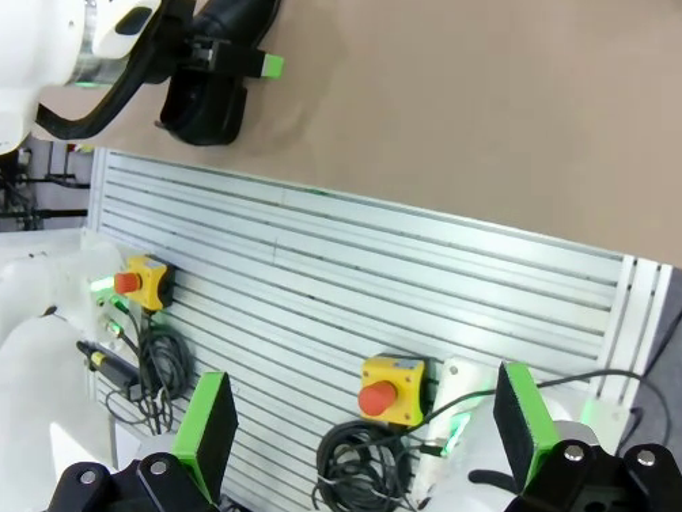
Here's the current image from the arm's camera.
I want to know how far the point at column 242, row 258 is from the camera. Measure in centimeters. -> 77.4 centimetres
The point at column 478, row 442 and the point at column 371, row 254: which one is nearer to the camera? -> the point at column 478, row 442
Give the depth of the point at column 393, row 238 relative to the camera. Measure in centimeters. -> 63.9 centimetres
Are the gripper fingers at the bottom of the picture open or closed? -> They are open, with a wide gap between them.
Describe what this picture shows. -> A robot workspace with a brown surface beside a slotted silver metal platform, where white robot arms, yellow boxes with red buttons and coiled black cables can be seen, with green and black gripper fingers in the foreground.
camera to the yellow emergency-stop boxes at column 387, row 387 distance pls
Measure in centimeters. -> 57.9 centimetres
